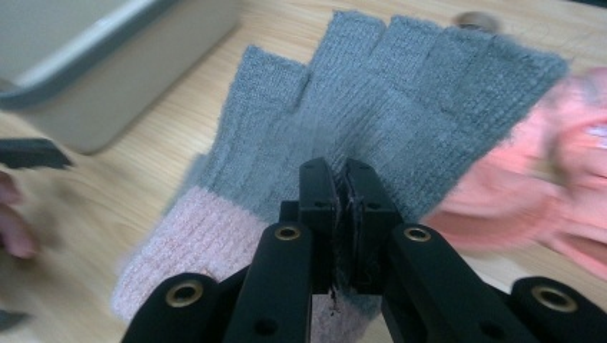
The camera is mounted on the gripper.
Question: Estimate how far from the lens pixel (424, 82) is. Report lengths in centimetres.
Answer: 9.9 centimeters

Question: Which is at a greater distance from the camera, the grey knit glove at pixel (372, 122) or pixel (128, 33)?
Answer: pixel (128, 33)

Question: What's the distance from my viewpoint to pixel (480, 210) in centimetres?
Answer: 21.1 centimeters

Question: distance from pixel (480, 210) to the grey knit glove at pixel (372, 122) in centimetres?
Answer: 15.2 centimeters

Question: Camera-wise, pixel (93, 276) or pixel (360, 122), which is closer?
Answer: pixel (360, 122)

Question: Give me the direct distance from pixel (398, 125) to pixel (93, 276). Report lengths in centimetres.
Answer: 25.6 centimeters

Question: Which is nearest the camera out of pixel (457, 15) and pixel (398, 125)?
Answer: pixel (398, 125)

